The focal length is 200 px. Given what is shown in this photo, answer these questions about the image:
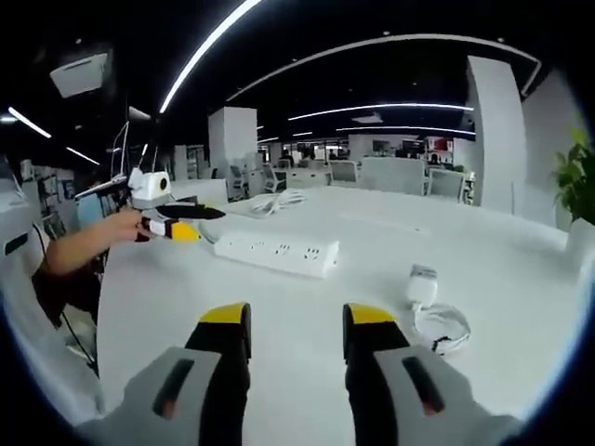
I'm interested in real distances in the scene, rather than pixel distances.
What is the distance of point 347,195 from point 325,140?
4.60 meters

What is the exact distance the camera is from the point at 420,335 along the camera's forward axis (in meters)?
0.14

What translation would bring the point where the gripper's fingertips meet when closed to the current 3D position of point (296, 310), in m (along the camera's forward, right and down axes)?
(0.076, -0.012, 0.044)

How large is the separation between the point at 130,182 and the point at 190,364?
35.9 centimetres

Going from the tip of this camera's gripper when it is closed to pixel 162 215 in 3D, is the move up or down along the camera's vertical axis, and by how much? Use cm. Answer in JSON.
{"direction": "up", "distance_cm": 6.8}

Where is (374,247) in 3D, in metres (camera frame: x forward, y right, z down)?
(0.345, 0.144, 0.048)

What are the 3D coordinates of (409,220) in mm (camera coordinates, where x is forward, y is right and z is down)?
(484, 314, -3)

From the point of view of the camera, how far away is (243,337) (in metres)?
0.08

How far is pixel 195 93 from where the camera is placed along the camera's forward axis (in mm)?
3402

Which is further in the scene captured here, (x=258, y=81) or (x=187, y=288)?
(x=258, y=81)

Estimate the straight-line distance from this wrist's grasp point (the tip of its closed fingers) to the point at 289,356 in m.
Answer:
0.07

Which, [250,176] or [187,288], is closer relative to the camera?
[187,288]

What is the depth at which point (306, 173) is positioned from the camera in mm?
3003

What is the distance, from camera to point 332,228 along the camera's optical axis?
464 mm

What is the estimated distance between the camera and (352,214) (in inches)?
22.64

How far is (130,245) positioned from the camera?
389 mm

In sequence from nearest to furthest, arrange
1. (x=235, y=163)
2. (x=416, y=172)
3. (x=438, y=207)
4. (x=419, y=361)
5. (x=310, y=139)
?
(x=419, y=361) → (x=438, y=207) → (x=416, y=172) → (x=235, y=163) → (x=310, y=139)

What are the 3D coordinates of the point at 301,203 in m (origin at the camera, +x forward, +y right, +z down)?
(0.723, 0.018, -0.069)

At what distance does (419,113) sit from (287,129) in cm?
367.9

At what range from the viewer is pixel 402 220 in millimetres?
488

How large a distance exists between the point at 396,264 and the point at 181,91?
4.99 meters

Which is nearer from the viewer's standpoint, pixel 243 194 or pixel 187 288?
pixel 187 288

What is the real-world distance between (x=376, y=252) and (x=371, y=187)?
1.09 metres

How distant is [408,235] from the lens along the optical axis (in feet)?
1.26

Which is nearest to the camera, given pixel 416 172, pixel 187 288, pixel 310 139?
pixel 187 288

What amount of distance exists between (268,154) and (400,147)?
3598mm

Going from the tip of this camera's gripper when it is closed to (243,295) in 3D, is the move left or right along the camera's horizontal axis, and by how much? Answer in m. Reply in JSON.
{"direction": "left", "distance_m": 0.079}
